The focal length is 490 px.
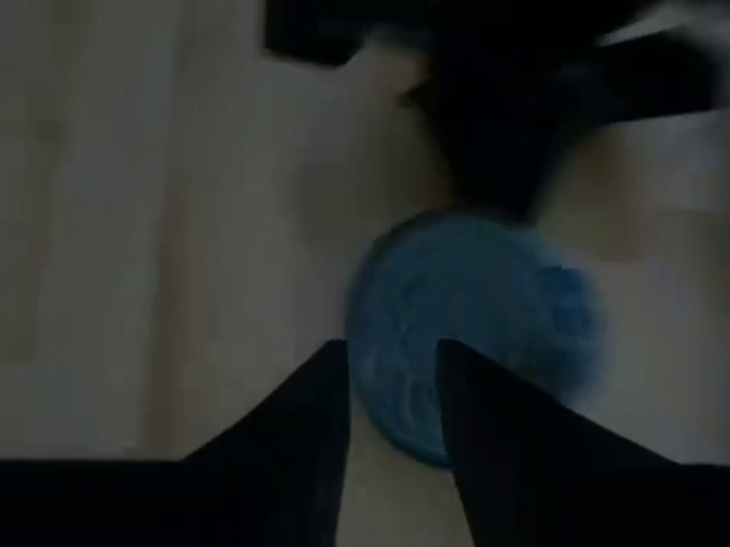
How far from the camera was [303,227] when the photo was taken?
8.58 inches

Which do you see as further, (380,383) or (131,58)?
(131,58)

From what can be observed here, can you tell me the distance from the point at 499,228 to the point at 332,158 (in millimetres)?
95

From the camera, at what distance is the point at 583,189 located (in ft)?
0.79

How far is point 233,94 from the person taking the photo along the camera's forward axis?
0.767 ft

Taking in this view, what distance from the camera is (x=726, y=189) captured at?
9.78 inches

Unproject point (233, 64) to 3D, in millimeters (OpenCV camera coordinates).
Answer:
(-65, -102, 239)

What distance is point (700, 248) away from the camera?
0.24m

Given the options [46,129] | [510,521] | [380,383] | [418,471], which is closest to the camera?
[510,521]

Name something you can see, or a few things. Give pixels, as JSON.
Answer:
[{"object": "tin", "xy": [473, 335]}]

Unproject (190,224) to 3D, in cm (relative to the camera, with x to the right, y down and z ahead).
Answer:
(-7.6, -2.2, 21.3)

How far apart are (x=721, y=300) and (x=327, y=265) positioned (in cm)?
18.0

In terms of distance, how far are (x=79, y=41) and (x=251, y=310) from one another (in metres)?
0.16

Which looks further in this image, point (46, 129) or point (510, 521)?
point (46, 129)

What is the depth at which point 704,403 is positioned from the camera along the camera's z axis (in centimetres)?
21.5

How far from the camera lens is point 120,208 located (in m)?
0.21

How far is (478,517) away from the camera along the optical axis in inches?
3.21
